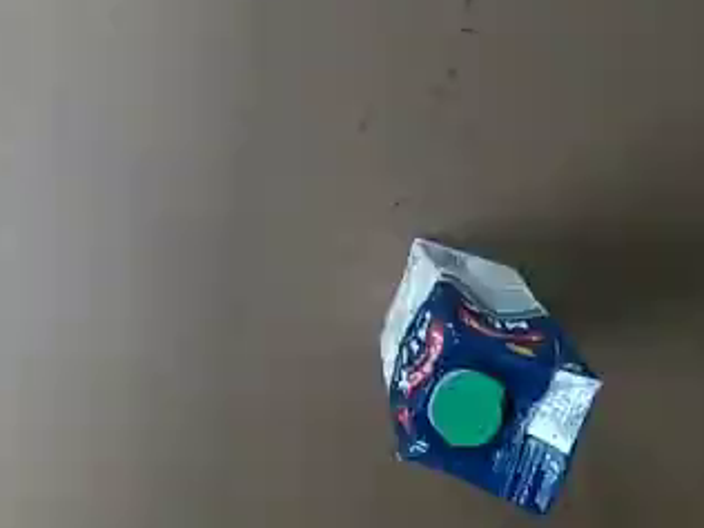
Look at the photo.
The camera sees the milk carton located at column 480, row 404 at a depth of 38 cm.
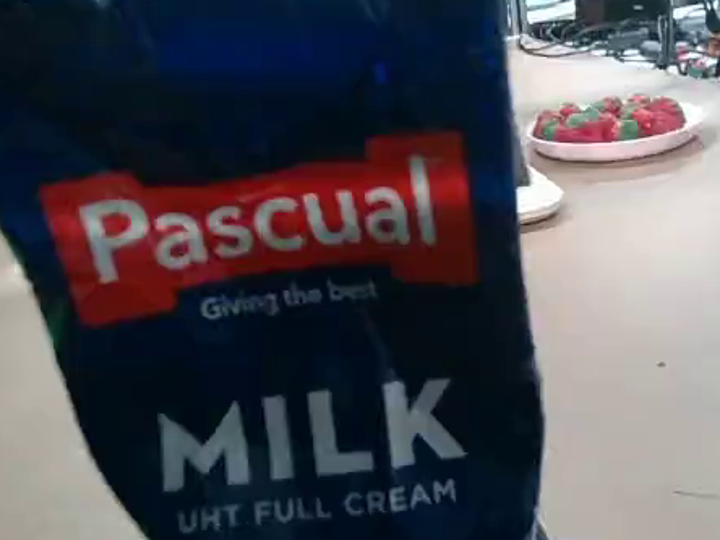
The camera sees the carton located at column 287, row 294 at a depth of 8 cm.
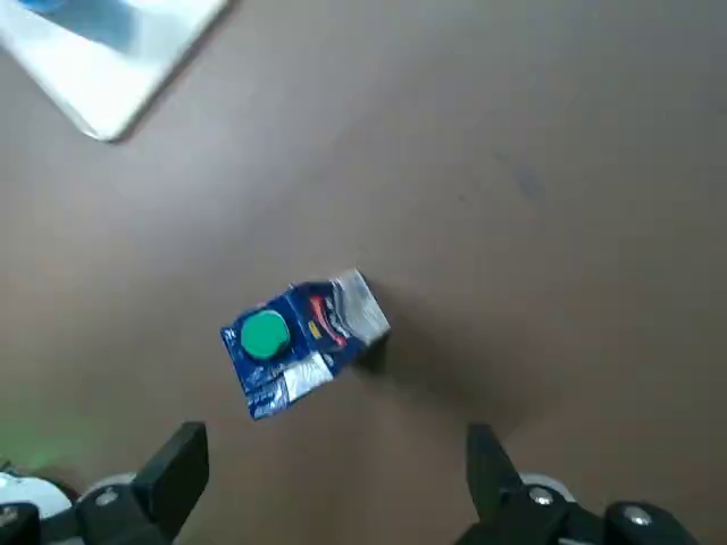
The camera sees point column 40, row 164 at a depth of 55 cm.
